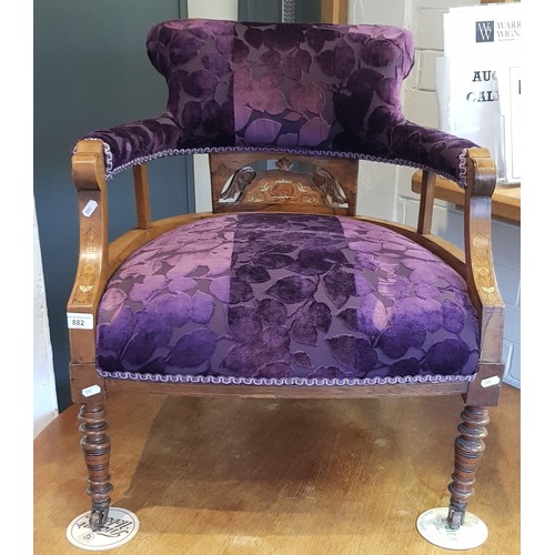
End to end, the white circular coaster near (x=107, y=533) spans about 0.1 meters.
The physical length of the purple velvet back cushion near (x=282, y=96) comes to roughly 0.6 meters.
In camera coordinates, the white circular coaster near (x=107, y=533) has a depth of 1.4 meters.
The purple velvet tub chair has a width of 0.6 meters.
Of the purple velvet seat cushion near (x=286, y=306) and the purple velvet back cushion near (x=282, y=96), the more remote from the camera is the purple velvet back cushion.
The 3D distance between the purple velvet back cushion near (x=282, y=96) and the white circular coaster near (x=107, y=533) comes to 0.7 meters.
